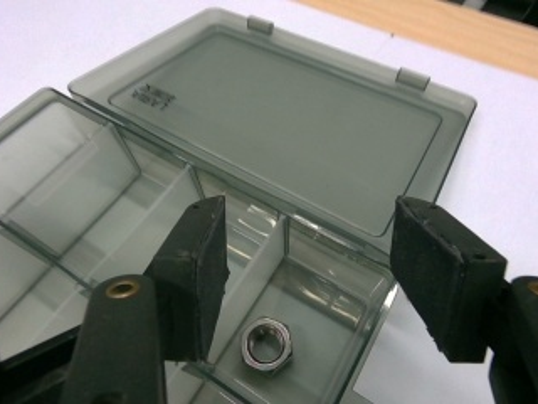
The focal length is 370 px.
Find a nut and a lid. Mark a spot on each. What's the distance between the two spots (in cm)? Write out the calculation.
Nut: pixel (268, 354), depth ≈ 15.5 cm
Lid: pixel (332, 130), depth ≈ 21.8 cm
Difference across the image ≈ 11.3 cm
Depth difference = 21.8 − 15.5 = 6.3 cm
Distance = √(difference across the image² + depth difference²) = √(11.3² + 6.3²) = 12.9 cm
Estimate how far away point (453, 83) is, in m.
0.242
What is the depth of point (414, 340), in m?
0.161
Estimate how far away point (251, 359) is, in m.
0.149
